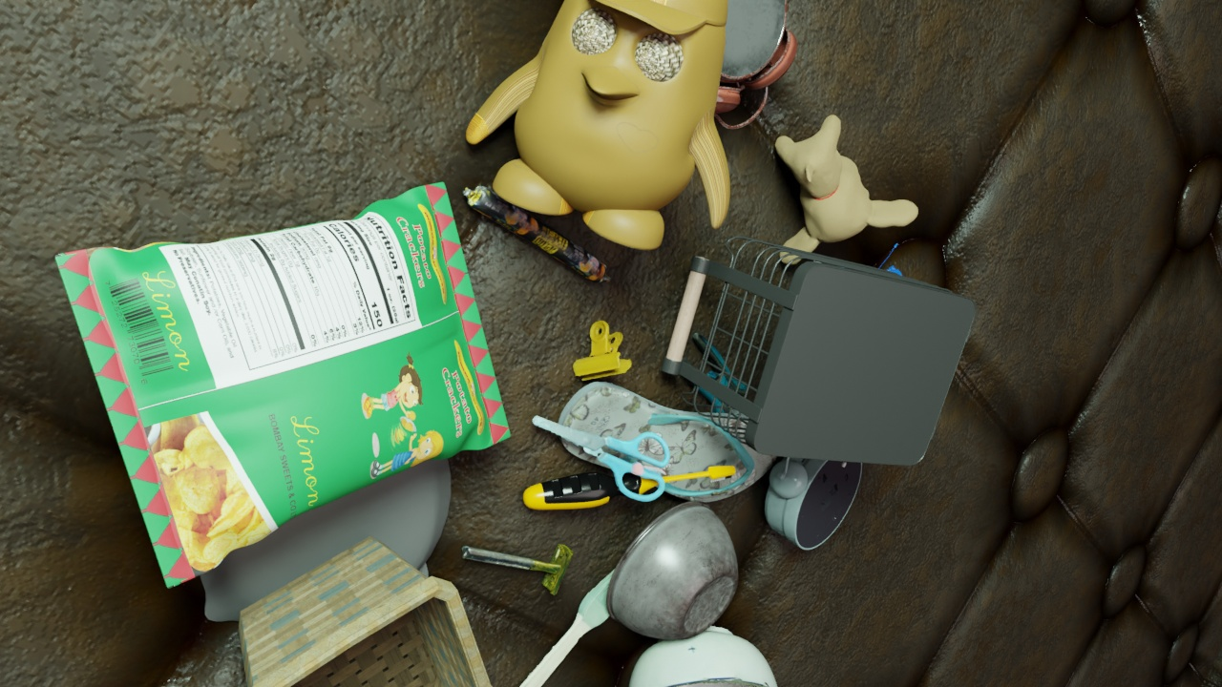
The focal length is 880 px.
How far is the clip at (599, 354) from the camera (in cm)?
75.3
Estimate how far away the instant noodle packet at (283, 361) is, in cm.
56.7
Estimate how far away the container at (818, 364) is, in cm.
79.0
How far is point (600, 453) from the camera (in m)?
0.74
